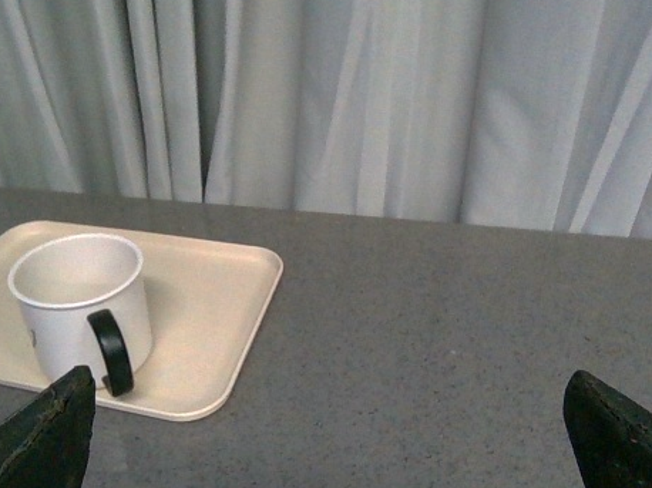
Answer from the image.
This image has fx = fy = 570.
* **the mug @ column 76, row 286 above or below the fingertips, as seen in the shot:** above
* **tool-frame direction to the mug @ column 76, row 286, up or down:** down
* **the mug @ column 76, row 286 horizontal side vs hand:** left
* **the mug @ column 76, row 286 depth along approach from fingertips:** 0.312 m
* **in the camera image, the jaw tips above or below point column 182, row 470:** above
